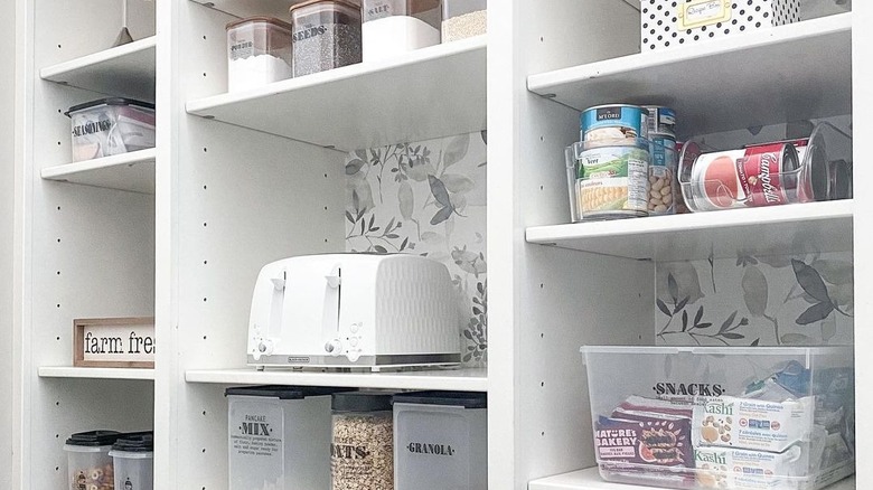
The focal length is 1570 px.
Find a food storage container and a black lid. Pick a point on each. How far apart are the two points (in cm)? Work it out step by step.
Food storage container: pixel (111, 128), depth ≈ 262.5 cm
Black lid: pixel (283, 390), depth ≈ 239.5 cm
Offset across the image ≈ 52.3 cm
Depth offset = 262.5 - 239.5 = 23.0 cm
Distance = √(offset across the image² + depth offset²) = √(52.3² + 23.0²) = 57.1 cm
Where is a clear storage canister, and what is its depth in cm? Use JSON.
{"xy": [257, 53], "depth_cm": 242.5}
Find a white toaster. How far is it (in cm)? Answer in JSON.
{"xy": [353, 312], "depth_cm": 228.5}
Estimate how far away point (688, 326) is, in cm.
232.3
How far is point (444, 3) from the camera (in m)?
2.228
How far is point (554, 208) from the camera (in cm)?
211.4
